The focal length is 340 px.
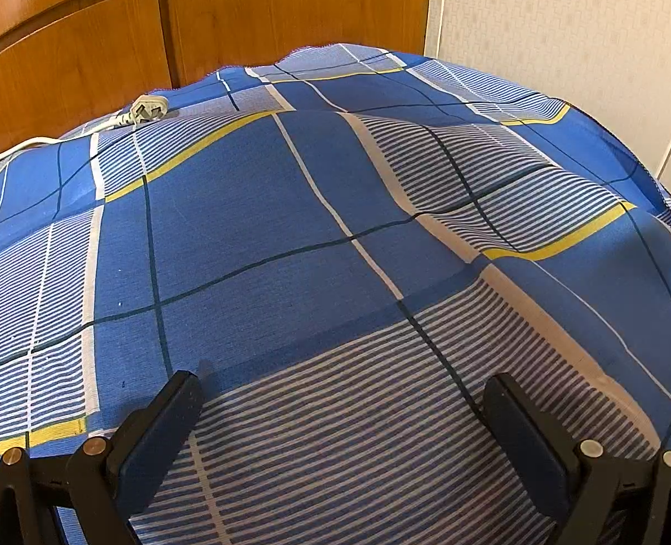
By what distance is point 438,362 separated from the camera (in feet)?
0.385

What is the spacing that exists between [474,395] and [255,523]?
0.084 m

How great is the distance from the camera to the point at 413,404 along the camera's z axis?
0.107m

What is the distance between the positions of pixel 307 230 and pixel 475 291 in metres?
0.083

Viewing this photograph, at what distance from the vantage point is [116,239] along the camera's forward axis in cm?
16.3

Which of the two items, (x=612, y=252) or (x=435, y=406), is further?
(x=612, y=252)

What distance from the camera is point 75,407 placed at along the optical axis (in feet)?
0.322

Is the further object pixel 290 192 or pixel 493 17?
pixel 493 17

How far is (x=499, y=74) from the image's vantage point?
382 millimetres

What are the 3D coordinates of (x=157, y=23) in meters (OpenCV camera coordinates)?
(-0.213, -0.295, 0.283)

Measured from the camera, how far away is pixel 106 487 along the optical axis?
1.96 inches

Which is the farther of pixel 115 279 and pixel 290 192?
pixel 290 192

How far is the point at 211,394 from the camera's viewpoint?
10.9 centimetres

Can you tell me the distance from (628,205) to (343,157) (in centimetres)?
19.2

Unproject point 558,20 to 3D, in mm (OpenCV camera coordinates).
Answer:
(267, -306, 260)

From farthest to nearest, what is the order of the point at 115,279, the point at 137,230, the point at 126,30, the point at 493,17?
the point at 493,17 → the point at 126,30 → the point at 137,230 → the point at 115,279

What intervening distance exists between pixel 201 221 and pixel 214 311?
0.202 ft

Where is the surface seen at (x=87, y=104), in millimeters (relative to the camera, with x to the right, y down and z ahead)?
(-309, -208, 303)

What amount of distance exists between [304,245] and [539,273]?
10.8 centimetres

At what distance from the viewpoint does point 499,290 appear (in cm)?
12.9

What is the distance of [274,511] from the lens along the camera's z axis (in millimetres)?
82

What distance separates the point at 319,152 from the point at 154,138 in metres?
0.121

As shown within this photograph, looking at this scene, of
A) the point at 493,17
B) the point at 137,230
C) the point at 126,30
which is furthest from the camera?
the point at 493,17
